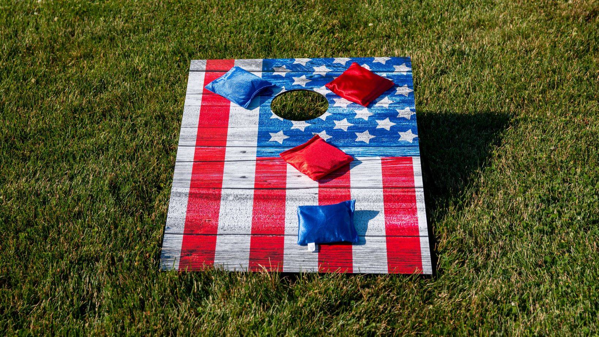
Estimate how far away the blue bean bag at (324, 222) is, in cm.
308.6
